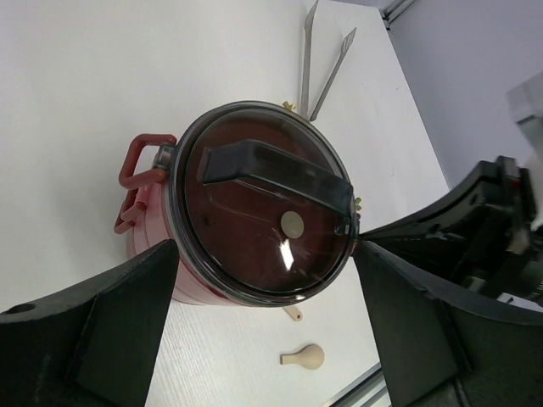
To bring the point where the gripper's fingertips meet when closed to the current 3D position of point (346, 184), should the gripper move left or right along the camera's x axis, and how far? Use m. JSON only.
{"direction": "right", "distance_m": 0.050}

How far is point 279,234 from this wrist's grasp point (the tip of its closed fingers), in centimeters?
8.1

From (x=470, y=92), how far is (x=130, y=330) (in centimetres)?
87.7

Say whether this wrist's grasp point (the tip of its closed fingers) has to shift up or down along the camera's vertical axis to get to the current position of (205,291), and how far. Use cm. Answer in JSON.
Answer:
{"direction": "down", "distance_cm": 3.6}

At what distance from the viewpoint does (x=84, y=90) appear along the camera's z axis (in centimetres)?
41.8

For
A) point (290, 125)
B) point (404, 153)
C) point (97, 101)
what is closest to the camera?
point (290, 125)

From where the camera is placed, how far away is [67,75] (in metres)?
0.413

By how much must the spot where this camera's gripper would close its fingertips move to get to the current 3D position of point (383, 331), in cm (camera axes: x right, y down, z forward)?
(4.2, 2.6, -3.1)

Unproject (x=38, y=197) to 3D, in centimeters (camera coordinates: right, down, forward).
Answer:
(-26.2, -1.1, 36.6)

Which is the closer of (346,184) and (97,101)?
(346,184)

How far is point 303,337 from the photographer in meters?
0.486

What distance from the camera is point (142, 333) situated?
11.0 cm

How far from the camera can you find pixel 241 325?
1.458ft

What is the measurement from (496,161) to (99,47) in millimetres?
481

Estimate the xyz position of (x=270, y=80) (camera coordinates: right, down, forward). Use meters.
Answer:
(-0.005, -0.221, 0.575)

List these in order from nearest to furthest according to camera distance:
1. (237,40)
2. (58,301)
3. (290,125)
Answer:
(58,301)
(290,125)
(237,40)

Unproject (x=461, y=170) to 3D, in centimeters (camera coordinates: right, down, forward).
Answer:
(46.8, -8.8, 81.2)

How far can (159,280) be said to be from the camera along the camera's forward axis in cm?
12.6

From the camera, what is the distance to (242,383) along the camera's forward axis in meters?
0.426

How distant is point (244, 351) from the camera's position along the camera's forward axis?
43.8 cm

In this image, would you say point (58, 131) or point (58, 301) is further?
point (58, 131)

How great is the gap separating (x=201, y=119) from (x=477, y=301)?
0.186 m

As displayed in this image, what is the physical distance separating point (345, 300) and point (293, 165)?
404 millimetres

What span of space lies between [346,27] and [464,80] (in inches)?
11.96

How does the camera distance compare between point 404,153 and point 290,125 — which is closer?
point 290,125

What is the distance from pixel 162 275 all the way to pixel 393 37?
0.944 meters

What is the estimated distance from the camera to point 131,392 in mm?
102
